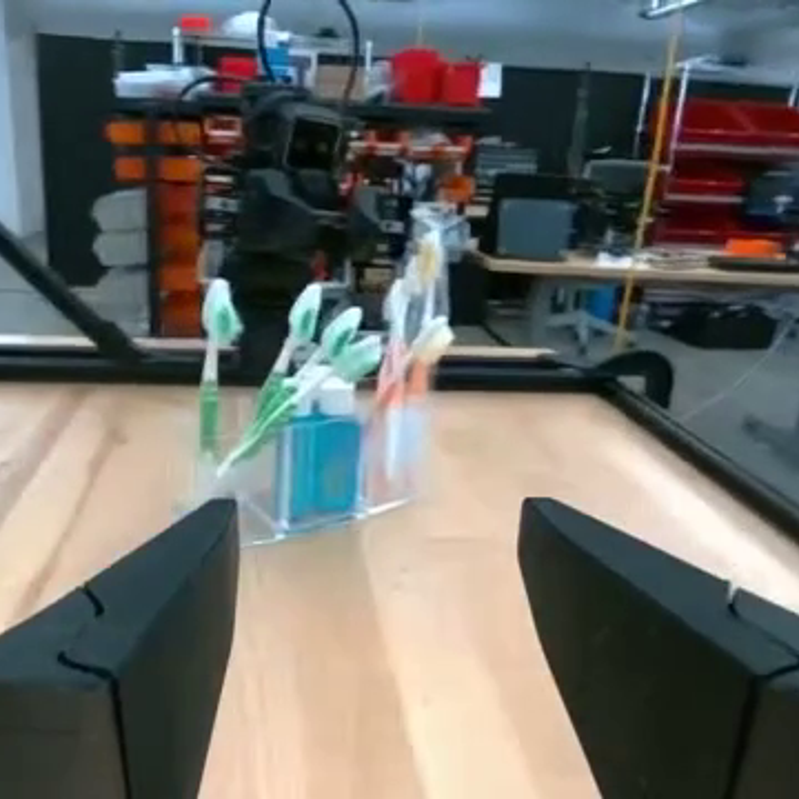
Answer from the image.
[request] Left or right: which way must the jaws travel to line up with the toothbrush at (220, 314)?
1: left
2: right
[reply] 1
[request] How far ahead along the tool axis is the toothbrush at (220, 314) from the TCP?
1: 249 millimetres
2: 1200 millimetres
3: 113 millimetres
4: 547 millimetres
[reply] 1
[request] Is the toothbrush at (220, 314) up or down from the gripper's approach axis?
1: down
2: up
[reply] 1
